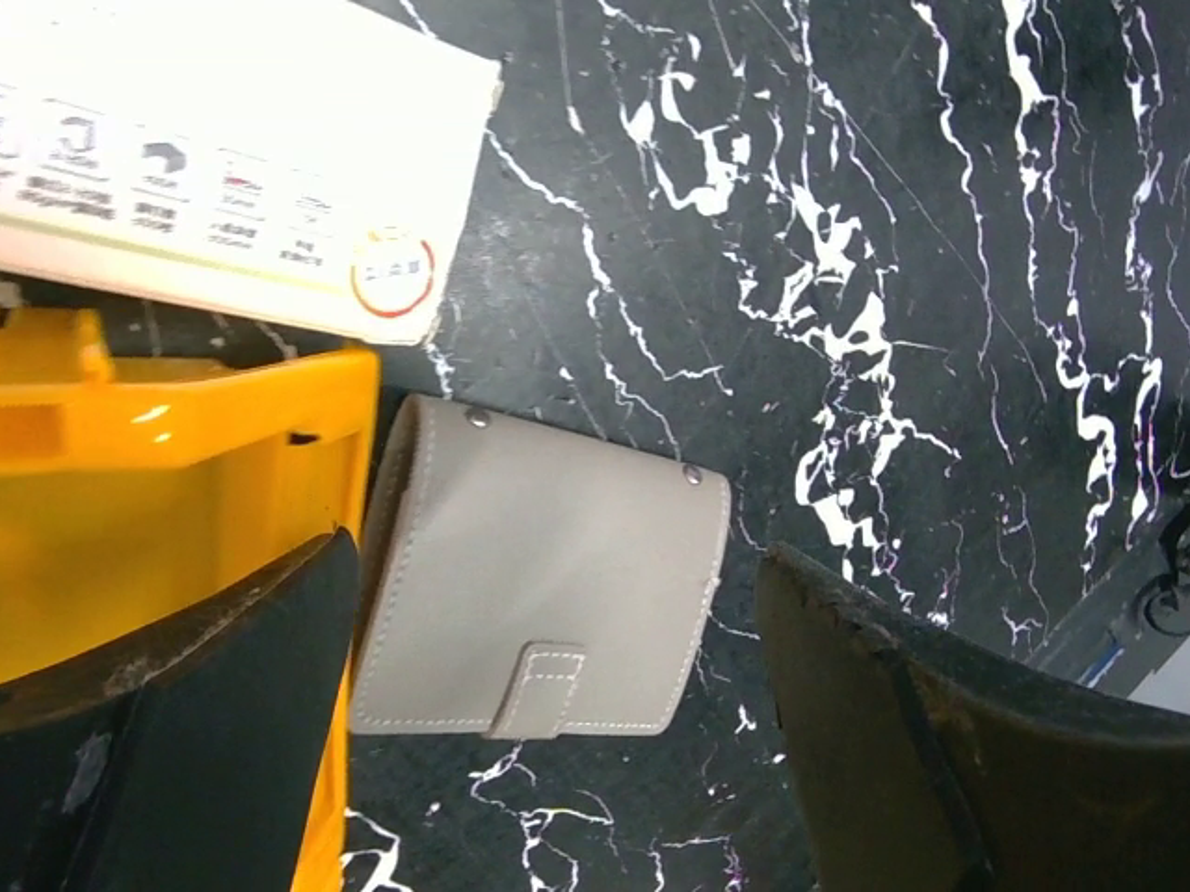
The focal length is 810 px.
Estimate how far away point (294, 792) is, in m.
0.117
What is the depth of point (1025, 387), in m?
0.327
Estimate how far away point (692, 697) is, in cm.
28.5
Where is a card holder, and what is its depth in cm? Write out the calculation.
Location: (540, 534)
Edge pixels: (507, 739), (563, 432)
Size in the image = sqrt((563 - 507)**2 + (739 - 432)**2) = 312 px
True size ~ 8.2 cm
Distance from the camera = focal length * true size / size in the image = 810 * 8.2 / 312 = 21.3 cm
